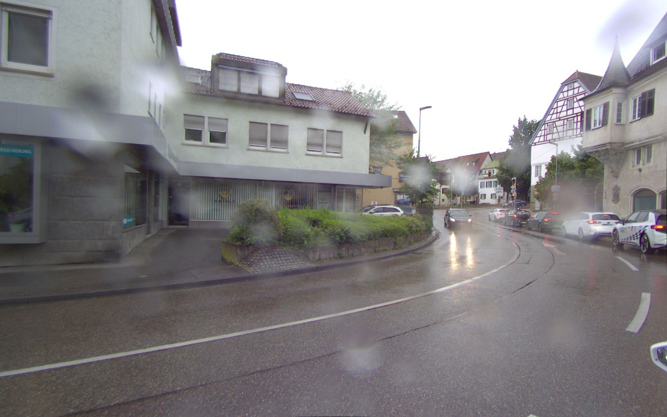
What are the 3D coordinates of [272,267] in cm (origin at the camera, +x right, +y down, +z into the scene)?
(-167, 141, 894)

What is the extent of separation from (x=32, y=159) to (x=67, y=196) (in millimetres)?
1040

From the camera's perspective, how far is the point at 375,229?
1274 centimetres

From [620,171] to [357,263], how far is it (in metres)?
21.8

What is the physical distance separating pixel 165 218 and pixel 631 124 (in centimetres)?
2809

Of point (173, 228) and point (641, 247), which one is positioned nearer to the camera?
point (641, 247)

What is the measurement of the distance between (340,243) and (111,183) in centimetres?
654

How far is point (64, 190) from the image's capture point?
27.2 ft

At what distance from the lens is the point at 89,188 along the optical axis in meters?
8.46

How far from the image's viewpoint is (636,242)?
12259 millimetres

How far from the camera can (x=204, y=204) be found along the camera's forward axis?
18.0 metres

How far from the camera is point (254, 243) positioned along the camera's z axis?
9.37m

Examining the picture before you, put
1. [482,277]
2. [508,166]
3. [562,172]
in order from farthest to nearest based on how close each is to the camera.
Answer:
[508,166] > [562,172] > [482,277]

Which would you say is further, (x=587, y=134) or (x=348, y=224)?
(x=587, y=134)

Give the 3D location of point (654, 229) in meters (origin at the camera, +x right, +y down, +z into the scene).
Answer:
(11.00, 0.63, 11.82)

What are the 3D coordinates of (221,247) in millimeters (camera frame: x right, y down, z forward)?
(-3289, 1003, 9817)

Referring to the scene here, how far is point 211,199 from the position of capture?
1810 centimetres

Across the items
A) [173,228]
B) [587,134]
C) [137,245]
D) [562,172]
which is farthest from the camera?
[562,172]

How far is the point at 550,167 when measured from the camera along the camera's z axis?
4218 centimetres

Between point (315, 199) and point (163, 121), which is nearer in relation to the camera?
point (163, 121)

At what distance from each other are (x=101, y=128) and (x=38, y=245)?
3.10 m

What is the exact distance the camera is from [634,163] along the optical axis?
70.7 ft

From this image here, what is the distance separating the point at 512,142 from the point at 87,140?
3132 inches
